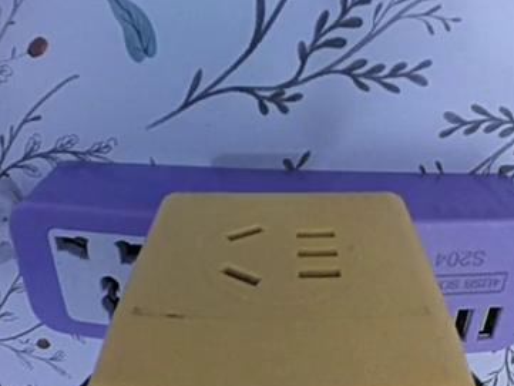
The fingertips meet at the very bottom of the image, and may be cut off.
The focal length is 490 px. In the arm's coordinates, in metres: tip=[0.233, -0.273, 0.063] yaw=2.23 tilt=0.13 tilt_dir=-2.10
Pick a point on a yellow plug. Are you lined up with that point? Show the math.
Yellow plug: at (285, 363)
Spot straight below the gripper: (291, 227)
Offset right in the picture ≈ 0.001 m
Offset up in the picture ≈ 0.028 m, ignoring height (the point only appears below the landing spot because of the viewpoint)
Picture right, in the arm's axes = (cos(yaw), sin(yaw)) = (cos(2.23), sin(2.23)) = (-0.612, 0.790)
Picture up, in the arm's axes = (-sin(yaw), cos(yaw)) = (-0.790, -0.612)
Move = offset right × picture right + offset up × picture up = 0.001 × (-0.612, 0.790) + 0.028 × (-0.790, -0.612) = (-0.023, -0.016) m
Goal = tip + move = (0.233, -0.273) + (-0.023, -0.016) = (0.210, -0.289) m
Length of the move = √((-0.023)² + (-0.016)²) = 0.028 m
Lined up (within 0.02 m)? 0.028 ≥ 0.02, so no
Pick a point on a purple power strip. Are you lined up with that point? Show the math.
Purple power strip: at (499, 227)
Spot straight below the gripper: (291, 227)
Offset right in the picture ≈ 0.056 m
Offset up in the picture ≈ 0.017 m
Picture right, in the arm's axes = (cos(yaw), sin(yaw)) = (cos(2.23), sin(2.23)) = (-0.612, 0.790)
Picture up, in the arm's axes = (-sin(yaw), cos(yaw)) = (-0.790, -0.612)
Move = offset right × picture right + offset up × picture up = 0.056 × (-0.612, 0.790) + 0.017 × (-0.790, -0.612) = (-0.048, 0.034) m
Goal = tip + move = (0.233, -0.273) + (-0.048, 0.034) = (0.185, -0.239) m
Length of the move = √((-0.048)² + 0.034²) = 0.059 m
Lined up (within 0.02 m)? 0.059 ≥ 0.02, so no
